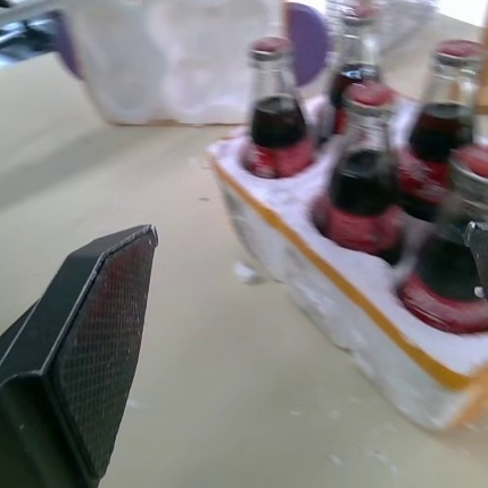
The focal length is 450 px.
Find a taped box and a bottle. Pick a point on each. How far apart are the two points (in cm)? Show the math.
Taped box: pixel (439, 377), depth ≈ 21.5 cm
Bottle: pixel (441, 129), depth ≈ 28.2 cm
Gap in the image plane ≈ 13.6 cm
Depth gap = 28.2 − 21.5 = 6.7 cm
Total distance = √(gap in the image plane² + depth gap²) = √(13.6² + 6.7²) = 15.2 cm
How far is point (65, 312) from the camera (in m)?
0.064
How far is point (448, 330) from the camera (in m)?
0.227
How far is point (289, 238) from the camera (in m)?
0.296
